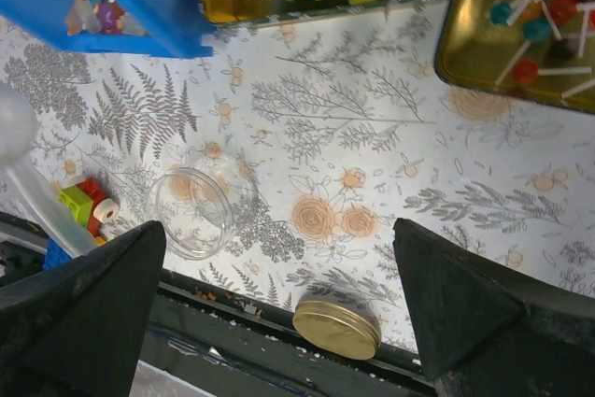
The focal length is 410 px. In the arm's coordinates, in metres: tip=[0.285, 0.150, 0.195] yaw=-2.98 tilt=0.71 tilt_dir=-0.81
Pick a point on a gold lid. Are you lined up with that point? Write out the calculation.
Gold lid: pixel (330, 326)
Where the gripper would land if lowered vertically: (389, 132)
Offset right in the image ~ -0.039 m
Offset up in the image ~ -0.182 m
Image right, in the arm's axes = (cos(yaw), sin(yaw)) = (cos(-2.98), sin(-2.98)) = (-0.987, -0.161)
Image up, in the arm's axes = (-sin(yaw), cos(yaw)) = (0.161, -0.987)
Move = offset right * image right + offset up * image up = -0.039 * (-0.987, -0.161) + (-0.182) * (0.161, -0.987) = (0.009, 0.186) m
Target = tip + move = (0.285, 0.150) + (0.009, 0.186) = (0.294, 0.336) m
Length of the move = sqrt(0.009**2 + 0.186**2) = 0.186 m
Lined up (within 0.02 m)? 0.186 >= 0.02, so no
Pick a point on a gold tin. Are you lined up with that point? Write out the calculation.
Gold tin: pixel (478, 44)
Where the gripper would land if lowered vertically: (389, 132)
Offset right in the image ~ 0.055 m
Offset up in the image ~ 0.065 m
Image right, in the arm's axes = (cos(yaw), sin(yaw)) = (cos(-2.98), sin(-2.98)) = (-0.987, -0.161)
Image up, in the arm's axes = (-sin(yaw), cos(yaw)) = (0.161, -0.987)
Move = offset right * image right + offset up * image up = 0.055 * (-0.987, -0.161) + 0.065 * (0.161, -0.987) = (-0.044, -0.073) m
Target = tip + move = (0.285, 0.150) + (-0.044, -0.073) = (0.241, 0.077) m
Length of the move = sqrt((-0.044)**2 + (-0.073)**2) = 0.085 m
Lined up (within 0.02 m)? 0.085 >= 0.02, so no
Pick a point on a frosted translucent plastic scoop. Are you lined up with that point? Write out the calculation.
Frosted translucent plastic scoop: pixel (3, 130)
Where the gripper would land if lowered vertically: (389, 132)
Offset right in the image ~ -0.271 m
Offset up in the image ~ 0.006 m
Image right, in the arm's axes = (cos(yaw), sin(yaw)) = (cos(-2.98), sin(-2.98)) = (-0.987, -0.161)
Image up, in the arm's axes = (-sin(yaw), cos(yaw)) = (0.161, -0.987)
Move = offset right * image right + offset up * image up = -0.271 * (-0.987, -0.161) + 0.006 * (0.161, -0.987) = (0.268, 0.038) m
Target = tip + move = (0.285, 0.150) + (0.268, 0.038) = (0.553, 0.188) m
Length of the move = sqrt(0.268**2 + 0.038**2) = 0.271 m
Lined up (within 0.02 m)? 0.271 >= 0.02, so no
